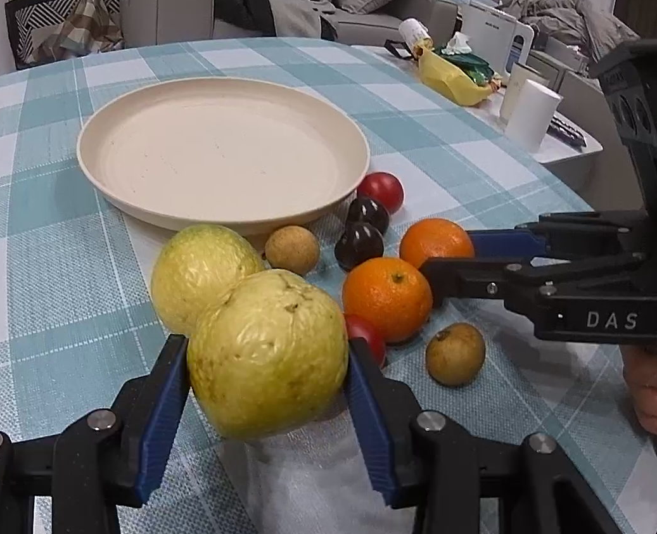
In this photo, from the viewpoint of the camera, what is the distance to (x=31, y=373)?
0.144 meters

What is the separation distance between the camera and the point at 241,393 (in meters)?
0.087

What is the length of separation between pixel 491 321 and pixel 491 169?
0.214 metres

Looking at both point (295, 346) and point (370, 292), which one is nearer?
point (295, 346)

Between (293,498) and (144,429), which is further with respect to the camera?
(293,498)

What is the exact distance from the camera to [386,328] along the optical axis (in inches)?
6.28

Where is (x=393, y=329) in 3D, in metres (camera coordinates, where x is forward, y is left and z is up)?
(0.160, -0.027, -0.026)

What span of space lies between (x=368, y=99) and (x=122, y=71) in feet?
1.031

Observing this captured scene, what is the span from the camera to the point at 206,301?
0.493 feet

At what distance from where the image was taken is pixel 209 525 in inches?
4.93

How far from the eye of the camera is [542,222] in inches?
7.40

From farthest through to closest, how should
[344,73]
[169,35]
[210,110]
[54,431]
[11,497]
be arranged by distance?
1. [169,35]
2. [344,73]
3. [210,110]
4. [54,431]
5. [11,497]

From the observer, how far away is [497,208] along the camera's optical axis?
13.04 inches

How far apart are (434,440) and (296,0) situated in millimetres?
1449

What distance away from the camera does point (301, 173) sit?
0.963ft

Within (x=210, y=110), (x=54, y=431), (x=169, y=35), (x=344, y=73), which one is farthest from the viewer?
(x=169, y=35)

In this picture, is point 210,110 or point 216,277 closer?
point 216,277

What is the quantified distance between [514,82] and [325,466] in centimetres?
88.8

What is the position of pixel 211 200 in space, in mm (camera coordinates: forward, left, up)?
(254, 79, 45)

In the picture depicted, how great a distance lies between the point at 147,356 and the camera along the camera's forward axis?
171mm

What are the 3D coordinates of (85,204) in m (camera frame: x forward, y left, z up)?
(0.231, 0.167, 0.043)

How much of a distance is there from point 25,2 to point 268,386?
198.7 centimetres

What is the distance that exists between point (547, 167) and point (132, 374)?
85.6 cm
